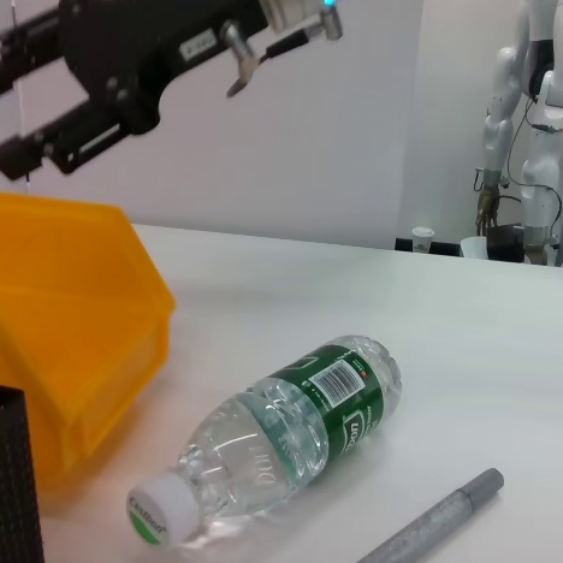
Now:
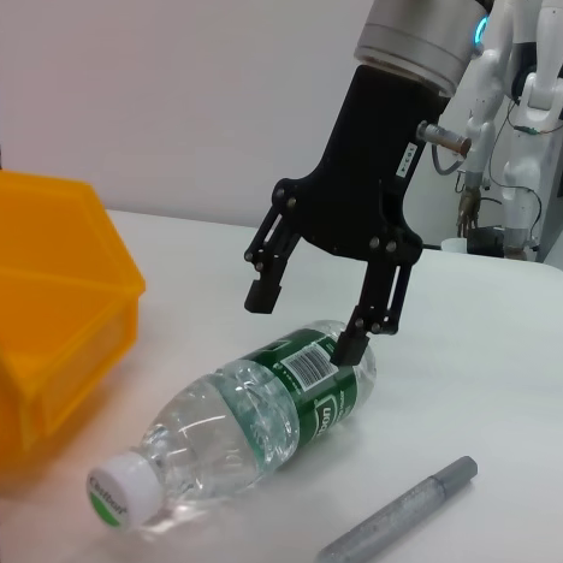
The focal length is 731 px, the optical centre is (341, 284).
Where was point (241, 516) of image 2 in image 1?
[274, 531]
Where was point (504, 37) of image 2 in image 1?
[521, 35]
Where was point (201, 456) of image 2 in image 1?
[235, 474]
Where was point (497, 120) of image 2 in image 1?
[515, 118]
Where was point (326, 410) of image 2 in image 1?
[354, 426]
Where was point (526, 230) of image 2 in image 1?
[546, 228]
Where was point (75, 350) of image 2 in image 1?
[111, 372]
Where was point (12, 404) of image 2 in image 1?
[54, 427]
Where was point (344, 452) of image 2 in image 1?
[372, 465]
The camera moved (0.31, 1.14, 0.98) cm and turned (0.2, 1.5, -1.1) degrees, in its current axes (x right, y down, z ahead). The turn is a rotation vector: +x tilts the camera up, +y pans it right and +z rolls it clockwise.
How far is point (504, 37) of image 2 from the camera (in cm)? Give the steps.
In image 1: (521, 35)
Lens distortion: small
With the camera's turn undone = (521, 35) rotated by (-0.2, -1.5, 1.1) degrees = (505, 43)
Disparity in y = 43 − 37 = 6 px, too small to triangulate
Depth by eye ≈ 202.9 cm
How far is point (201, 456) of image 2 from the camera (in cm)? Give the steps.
In image 1: (235, 474)
Lens distortion: small
With the camera's turn undone = (235, 474) rotated by (-0.2, -1.5, 1.1) degrees = (212, 475)
Disparity in y = 475 − 456 = 19 px
Pixels from centre = 475 − 284 = 191 px
Depth = (focal length × move down − pixels from centre × move ahead) / disparity = (731 × 1.14 − 191 × 0.98) / 19 = (833.34 − 187.18) / 19 = 646.16 / 19 = 34.0 cm
